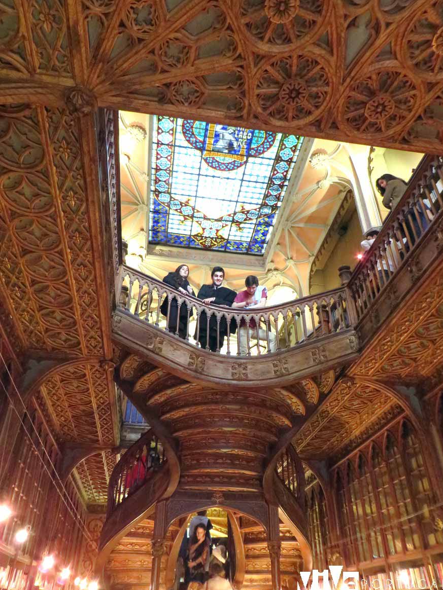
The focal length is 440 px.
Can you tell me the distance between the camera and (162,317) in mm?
15047

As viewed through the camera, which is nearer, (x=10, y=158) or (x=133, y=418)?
(x=10, y=158)

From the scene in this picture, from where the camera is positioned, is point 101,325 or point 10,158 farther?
point 101,325

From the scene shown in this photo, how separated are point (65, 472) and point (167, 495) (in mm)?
2436

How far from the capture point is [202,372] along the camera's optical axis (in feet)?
21.0

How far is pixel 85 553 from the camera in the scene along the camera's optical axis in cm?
1287

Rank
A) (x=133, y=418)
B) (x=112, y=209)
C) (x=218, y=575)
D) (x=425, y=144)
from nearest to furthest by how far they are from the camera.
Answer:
(x=425, y=144) → (x=112, y=209) → (x=218, y=575) → (x=133, y=418)

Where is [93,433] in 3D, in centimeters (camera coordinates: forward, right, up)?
(872, -257, -278)

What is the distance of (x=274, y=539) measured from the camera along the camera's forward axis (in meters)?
8.09

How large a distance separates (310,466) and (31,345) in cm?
747

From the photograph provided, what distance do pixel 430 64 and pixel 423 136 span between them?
65cm

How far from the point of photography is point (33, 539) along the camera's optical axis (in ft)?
25.0

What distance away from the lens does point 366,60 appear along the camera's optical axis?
328cm

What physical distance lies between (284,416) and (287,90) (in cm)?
527

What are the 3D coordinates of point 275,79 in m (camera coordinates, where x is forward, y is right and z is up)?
(3.36, 0.42, 1.66)

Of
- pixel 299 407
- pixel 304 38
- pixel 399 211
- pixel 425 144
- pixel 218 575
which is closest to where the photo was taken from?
pixel 304 38

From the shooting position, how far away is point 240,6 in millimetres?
2929

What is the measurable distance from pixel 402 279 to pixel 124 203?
9293mm

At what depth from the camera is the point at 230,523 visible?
9778 mm

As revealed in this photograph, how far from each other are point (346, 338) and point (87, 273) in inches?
153

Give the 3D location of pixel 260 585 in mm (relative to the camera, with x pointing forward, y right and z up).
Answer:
(10377, 930, -6935)

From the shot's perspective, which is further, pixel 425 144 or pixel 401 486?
pixel 401 486

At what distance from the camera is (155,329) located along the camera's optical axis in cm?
625
